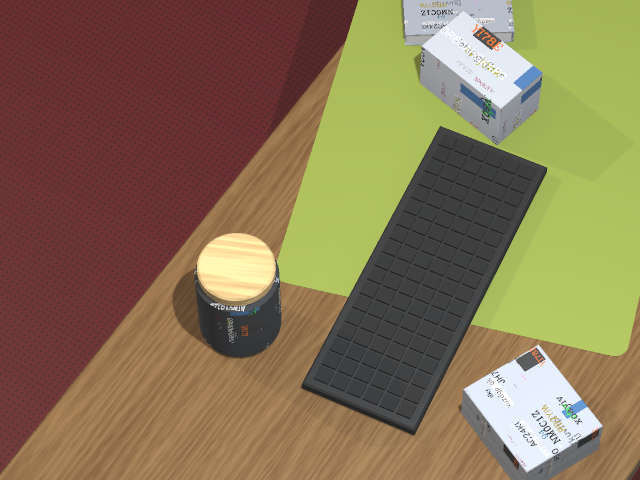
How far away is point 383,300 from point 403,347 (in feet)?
0.199

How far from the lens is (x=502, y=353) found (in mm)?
2549

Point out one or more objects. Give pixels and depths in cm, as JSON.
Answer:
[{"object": "keyboard", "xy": [425, 280], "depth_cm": 257.5}, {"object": "jar", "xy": [238, 294], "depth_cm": 244.6}]

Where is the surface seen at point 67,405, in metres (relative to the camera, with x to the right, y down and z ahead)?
(-0.266, 0.174, 2.521)

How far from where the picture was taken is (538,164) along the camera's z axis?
2.653 m

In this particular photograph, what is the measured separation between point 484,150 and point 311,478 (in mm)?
435

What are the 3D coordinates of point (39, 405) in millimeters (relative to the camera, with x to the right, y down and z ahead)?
(-409, 241, 3492)

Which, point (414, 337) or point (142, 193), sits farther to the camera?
point (142, 193)

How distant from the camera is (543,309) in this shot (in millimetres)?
2575

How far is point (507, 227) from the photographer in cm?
261.1

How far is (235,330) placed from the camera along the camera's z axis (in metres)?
2.492

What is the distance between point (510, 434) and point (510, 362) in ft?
0.271

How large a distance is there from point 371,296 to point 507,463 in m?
0.243

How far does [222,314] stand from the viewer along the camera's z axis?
2.467 meters

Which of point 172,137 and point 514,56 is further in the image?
point 172,137

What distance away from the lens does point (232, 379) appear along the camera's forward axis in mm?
2535

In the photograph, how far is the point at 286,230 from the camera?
262.8cm

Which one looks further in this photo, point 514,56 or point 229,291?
point 514,56
